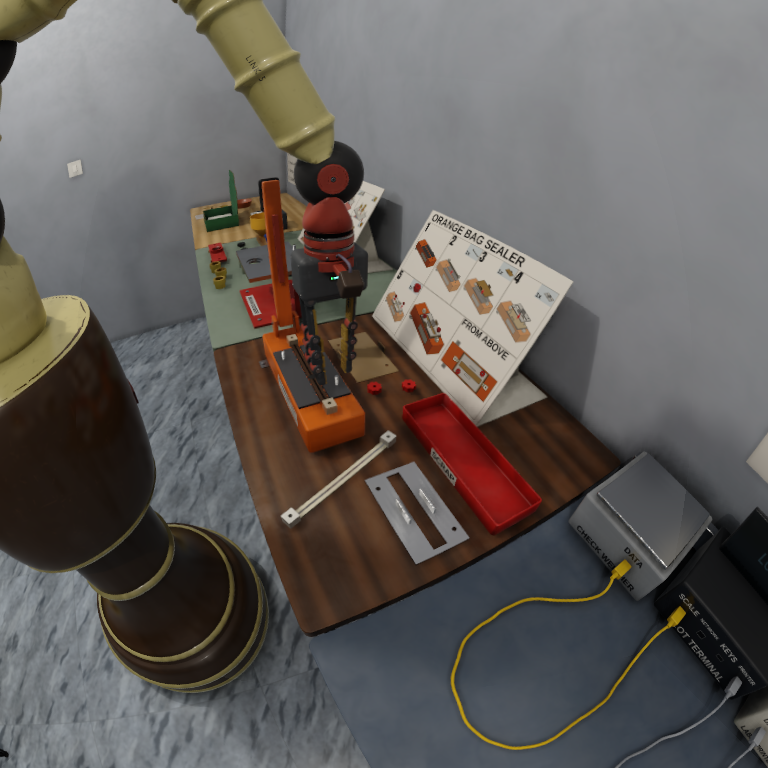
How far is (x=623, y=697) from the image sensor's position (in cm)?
31.0

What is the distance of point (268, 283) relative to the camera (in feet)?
3.647

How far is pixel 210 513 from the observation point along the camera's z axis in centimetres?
130.6

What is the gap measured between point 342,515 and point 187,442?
4.299 feet

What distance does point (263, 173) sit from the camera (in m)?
2.041

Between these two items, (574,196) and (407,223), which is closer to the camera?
(574,196)

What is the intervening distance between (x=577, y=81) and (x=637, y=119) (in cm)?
13.6

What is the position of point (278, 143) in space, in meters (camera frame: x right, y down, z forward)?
(-0.114, -0.259, 0.358)

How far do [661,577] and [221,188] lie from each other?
2497mm

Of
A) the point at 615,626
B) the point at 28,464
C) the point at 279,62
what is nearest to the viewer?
the point at 279,62

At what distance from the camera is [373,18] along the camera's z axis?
86.3 cm

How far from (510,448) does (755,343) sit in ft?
1.426

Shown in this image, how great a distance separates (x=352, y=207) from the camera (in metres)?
1.151

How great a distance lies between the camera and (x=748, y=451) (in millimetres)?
390

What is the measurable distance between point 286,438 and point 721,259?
2.379ft

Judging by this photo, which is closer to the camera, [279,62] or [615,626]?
[279,62]

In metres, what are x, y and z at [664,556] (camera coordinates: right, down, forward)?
(0.364, 0.224, 0.385)

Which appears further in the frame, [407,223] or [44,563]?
[407,223]

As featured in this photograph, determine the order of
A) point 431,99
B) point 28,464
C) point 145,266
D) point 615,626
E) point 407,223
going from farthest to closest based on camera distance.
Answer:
point 145,266 > point 407,223 > point 431,99 > point 615,626 > point 28,464

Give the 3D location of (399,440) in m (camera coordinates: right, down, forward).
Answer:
(0.026, 0.094, 0.652)

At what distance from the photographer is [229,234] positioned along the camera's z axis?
4.943ft

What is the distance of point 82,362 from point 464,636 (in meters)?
0.592

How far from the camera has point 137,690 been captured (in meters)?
0.757
